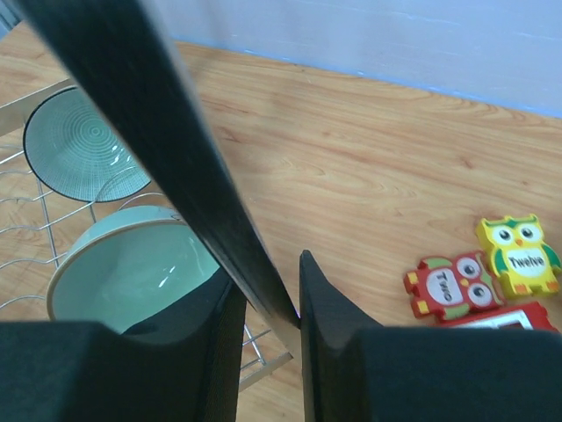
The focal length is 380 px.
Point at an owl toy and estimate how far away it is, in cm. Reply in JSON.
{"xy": [524, 264], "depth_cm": 30.9}
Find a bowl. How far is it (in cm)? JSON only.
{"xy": [80, 158], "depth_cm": 34.1}
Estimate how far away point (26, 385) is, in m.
0.03
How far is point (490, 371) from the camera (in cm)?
3.1
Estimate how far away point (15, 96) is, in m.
0.52
